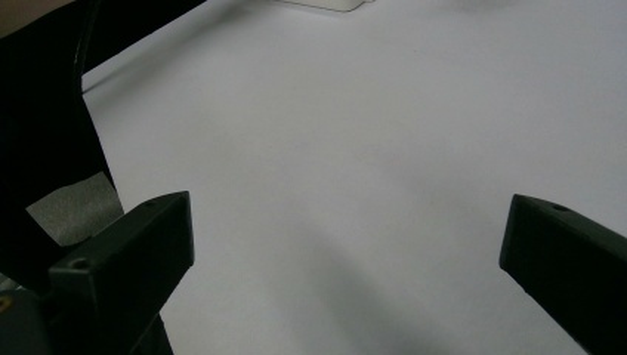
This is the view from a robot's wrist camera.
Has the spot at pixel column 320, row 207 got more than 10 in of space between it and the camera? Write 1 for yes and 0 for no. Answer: 0
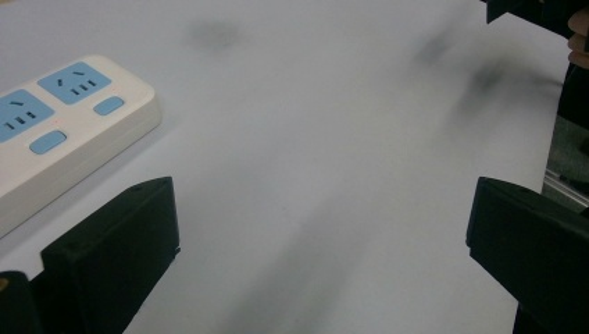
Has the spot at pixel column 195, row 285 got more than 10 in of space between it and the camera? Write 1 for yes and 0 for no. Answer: 0
